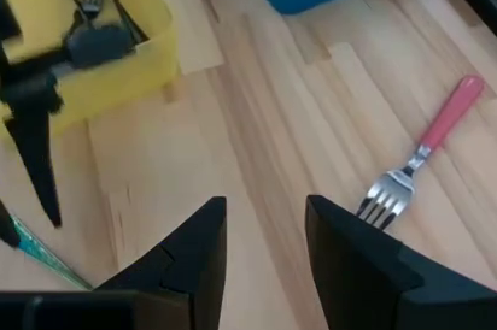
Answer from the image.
Only counting the approach direction, the red-handled fork located at <417, 165> is forward of the fingertip plane by 7.1in.
With respect to the gripper tips, the lateral displacement of the red-handled fork located at <417, 165> is 5.2in to the right.
